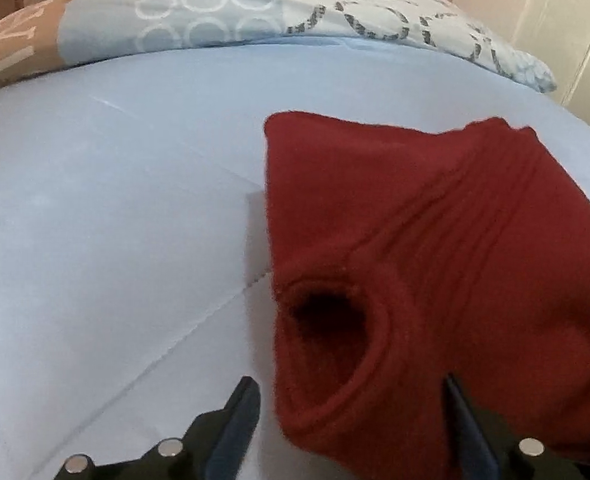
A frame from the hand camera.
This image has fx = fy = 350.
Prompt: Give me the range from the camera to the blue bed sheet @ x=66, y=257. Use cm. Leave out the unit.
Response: 19.8

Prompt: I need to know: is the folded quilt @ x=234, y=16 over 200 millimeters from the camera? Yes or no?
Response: yes

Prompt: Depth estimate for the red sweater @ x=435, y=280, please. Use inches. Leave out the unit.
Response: 4.9

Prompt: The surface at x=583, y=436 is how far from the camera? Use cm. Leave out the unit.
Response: 9.6

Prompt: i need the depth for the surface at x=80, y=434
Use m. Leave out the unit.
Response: 0.120

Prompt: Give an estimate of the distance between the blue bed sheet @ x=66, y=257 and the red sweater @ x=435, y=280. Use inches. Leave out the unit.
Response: 8.8

